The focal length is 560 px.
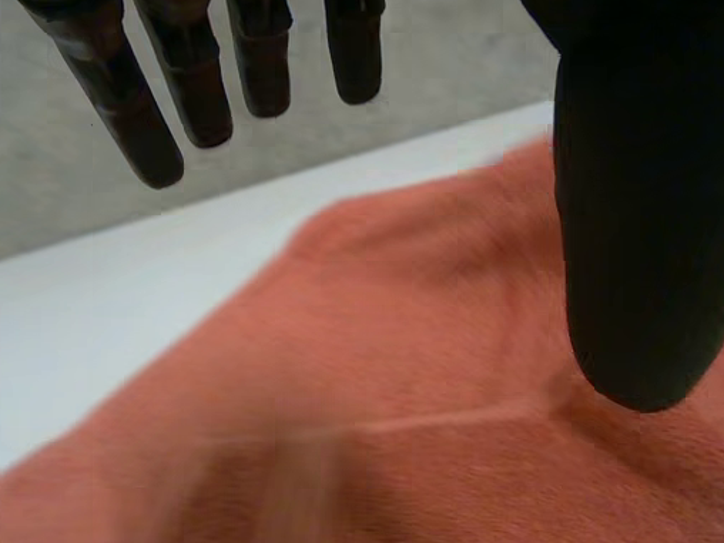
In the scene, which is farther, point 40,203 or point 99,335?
point 40,203

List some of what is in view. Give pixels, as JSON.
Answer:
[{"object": "cloth", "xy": [409, 513]}]

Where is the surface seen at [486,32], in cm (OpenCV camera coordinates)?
(17.6, -33.8, 79.5)

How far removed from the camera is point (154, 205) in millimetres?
666

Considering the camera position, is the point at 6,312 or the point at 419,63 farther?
the point at 419,63

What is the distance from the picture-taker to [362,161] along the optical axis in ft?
2.375

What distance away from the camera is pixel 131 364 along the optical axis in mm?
352

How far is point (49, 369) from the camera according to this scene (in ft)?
1.204

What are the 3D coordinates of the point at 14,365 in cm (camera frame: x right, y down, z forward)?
(-23.7, 6.4, 38.0)

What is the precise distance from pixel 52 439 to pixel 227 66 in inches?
19.03

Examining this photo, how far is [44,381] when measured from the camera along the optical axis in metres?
0.354

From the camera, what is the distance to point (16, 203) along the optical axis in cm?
60.1

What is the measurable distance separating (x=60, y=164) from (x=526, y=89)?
0.649m

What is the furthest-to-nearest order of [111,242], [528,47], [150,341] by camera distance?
[528,47]
[111,242]
[150,341]

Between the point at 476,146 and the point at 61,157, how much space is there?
0.482 metres

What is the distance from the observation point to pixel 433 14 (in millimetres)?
750

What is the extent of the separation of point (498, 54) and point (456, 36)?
7.8 centimetres

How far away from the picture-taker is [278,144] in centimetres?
71.0
